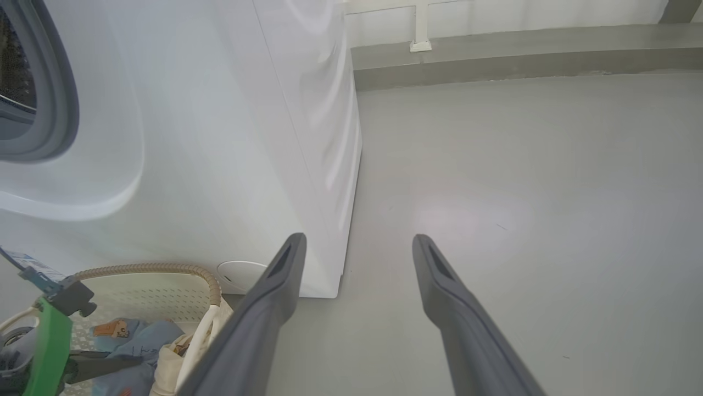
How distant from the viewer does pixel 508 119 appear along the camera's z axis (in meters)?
0.703

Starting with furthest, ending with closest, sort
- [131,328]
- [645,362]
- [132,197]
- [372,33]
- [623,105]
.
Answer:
[372,33], [623,105], [131,328], [645,362], [132,197]

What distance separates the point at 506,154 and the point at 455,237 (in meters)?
0.277

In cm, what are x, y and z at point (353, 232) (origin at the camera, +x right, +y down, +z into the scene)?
(0.8, 2.6, 52.7)

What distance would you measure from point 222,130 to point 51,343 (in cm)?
26.1

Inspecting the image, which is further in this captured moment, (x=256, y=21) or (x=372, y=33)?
(x=372, y=33)

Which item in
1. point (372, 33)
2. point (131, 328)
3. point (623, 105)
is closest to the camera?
point (131, 328)

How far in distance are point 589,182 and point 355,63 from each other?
2.552 ft

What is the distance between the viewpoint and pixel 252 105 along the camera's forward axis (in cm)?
18.9

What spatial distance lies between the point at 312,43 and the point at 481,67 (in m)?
0.759

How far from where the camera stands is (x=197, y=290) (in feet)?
1.244

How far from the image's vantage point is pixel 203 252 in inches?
13.59

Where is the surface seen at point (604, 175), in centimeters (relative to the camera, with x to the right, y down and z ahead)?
(51.4, -8.8, 52.5)

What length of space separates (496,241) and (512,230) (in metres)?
0.041

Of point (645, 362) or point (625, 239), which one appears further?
point (625, 239)

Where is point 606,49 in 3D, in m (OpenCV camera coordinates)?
(0.760, -0.502, 0.752)

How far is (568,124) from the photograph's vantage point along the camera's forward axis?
25.66 inches

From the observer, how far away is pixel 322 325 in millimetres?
416

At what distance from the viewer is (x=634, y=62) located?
752 mm

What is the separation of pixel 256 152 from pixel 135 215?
0.638 ft

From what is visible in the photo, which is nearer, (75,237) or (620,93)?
(75,237)

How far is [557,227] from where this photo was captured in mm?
465

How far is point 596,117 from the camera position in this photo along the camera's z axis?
652 mm
